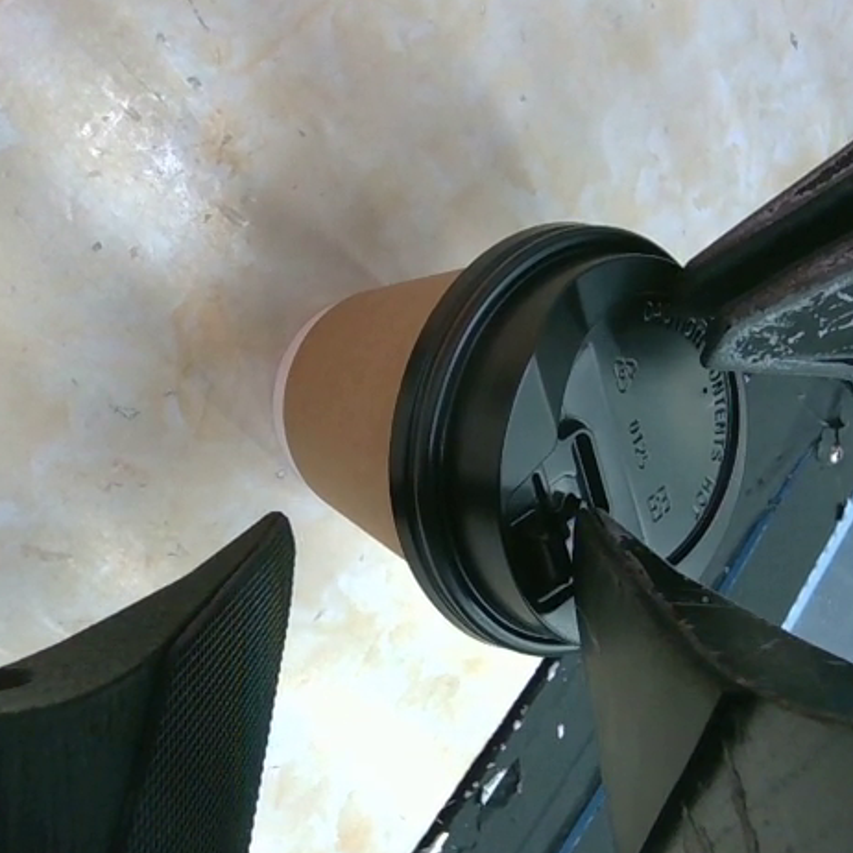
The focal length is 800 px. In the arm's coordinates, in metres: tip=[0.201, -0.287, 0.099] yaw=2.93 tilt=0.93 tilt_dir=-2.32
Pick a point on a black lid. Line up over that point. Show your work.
Black lid: at (567, 412)
Spot straight below the gripper: (432, 530)
Offset right in the picture ≈ 0.018 m
Offset up in the picture ≈ 0.023 m
Picture right, in the arm's axes = (cos(yaw), sin(yaw)) = (cos(2.93), sin(2.93)) = (-0.978, 0.210)
Picture up, in the arm's axes = (-sin(yaw), cos(yaw)) = (-0.210, -0.978)
Move = offset right · picture right + offset up · picture up = 0.018 · (-0.978, 0.210) + 0.023 · (-0.210, -0.978) = (-0.022, -0.019) m
Target = tip + move = (0.201, -0.287) + (-0.022, -0.019) = (0.179, -0.306) m
Distance to move = √((-0.022)² + (-0.019)²) = 0.029 m
Lined up to begin with (within 0.02 m)? 0.029 ≥ 0.02, so no
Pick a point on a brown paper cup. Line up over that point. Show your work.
Brown paper cup: at (346, 360)
Spot straight below the gripper: (432, 530)
Offset right in the picture ≈ 0.002 m
Offset up in the picture ≈ 0.031 m
Picture right, in the arm's axes = (cos(yaw), sin(yaw)) = (cos(2.93), sin(2.93)) = (-0.978, 0.210)
Picture up, in the arm's axes = (-sin(yaw), cos(yaw)) = (-0.210, -0.978)
Move = offset right · picture right + offset up · picture up = 0.002 · (-0.978, 0.210) + 0.031 · (-0.210, -0.978) = (-0.008, -0.030) m
Target = tip + move = (0.201, -0.287) + (-0.008, -0.030) = (0.193, -0.317) m
Distance to move = √((-0.008)² + (-0.030)²) = 0.031 m
Lined up to begin with (within 0.02 m)? 0.031 ≥ 0.02, so no
